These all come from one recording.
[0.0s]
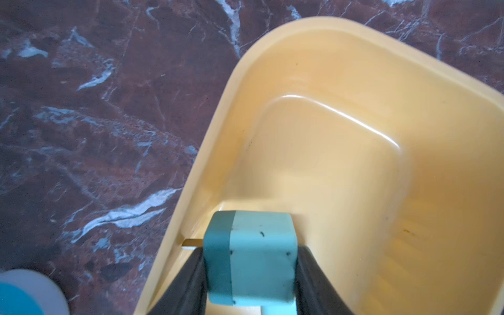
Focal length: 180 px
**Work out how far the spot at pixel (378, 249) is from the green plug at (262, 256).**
It comes to 0.120 m.

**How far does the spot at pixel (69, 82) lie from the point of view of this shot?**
The spot at pixel (69, 82) sits about 0.150 m away.

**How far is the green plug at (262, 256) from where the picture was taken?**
Somewhere near 0.082 m.

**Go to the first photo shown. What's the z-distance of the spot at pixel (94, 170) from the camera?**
Depth: 0.151 m.

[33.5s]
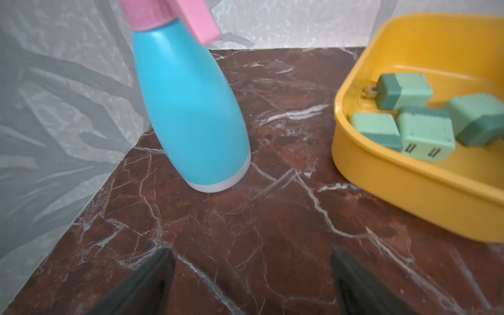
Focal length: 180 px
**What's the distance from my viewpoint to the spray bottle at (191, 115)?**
Roughly 0.126 m.

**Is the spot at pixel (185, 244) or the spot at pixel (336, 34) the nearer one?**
The spot at pixel (185, 244) is the nearer one.

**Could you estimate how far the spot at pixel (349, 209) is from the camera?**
Approximately 0.161 m.

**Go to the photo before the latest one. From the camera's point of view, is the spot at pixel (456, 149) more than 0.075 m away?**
Yes

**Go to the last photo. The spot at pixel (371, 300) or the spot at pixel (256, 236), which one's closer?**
The spot at pixel (371, 300) is closer.

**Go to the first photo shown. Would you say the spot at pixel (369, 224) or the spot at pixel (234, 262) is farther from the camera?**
The spot at pixel (369, 224).

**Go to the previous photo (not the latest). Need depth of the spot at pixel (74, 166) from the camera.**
0.151 m.

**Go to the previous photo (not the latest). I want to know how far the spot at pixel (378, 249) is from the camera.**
Somewhere near 0.144 m.

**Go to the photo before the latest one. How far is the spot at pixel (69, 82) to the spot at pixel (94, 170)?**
That's roughly 0.073 m.

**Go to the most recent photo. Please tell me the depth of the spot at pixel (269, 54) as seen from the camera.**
The camera is 0.354 m from the spot at pixel (269, 54).

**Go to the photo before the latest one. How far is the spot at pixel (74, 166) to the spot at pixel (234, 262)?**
Looks like 0.163 m.

